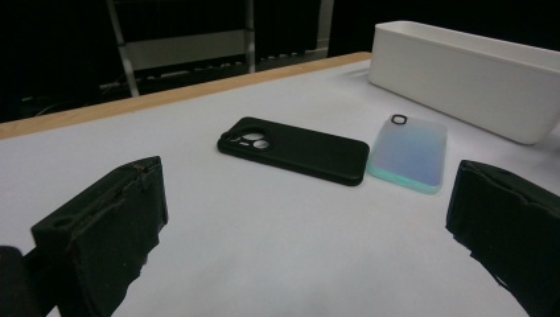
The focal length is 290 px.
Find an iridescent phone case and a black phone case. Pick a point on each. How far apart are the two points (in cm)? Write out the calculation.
Iridescent phone case: pixel (408, 151), depth: about 33.4 cm
Black phone case: pixel (295, 148), depth: about 31.9 cm
Offset in the image plane: about 13.3 cm
Depth offset = 33.4 - 31.9 = 1.5 cm
Straight-line distance = sqrt(offset in the image plane^2 + depth offset^2) = sqrt(13.3^2 + 1.5^2) = 13.4 cm
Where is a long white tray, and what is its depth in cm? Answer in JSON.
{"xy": [464, 73], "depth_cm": 37.8}
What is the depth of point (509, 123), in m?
0.359
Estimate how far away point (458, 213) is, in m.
0.082
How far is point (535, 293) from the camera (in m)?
0.063
